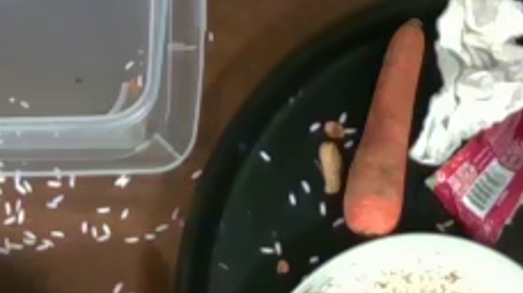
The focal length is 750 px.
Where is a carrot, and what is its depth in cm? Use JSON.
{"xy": [379, 163], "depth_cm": 38.7}
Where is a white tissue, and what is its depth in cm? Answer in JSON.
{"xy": [503, 74], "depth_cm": 41.2}
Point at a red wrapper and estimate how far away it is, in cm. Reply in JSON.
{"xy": [482, 179], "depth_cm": 41.7}
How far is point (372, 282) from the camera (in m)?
0.392
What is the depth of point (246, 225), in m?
0.393
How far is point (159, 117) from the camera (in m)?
0.392
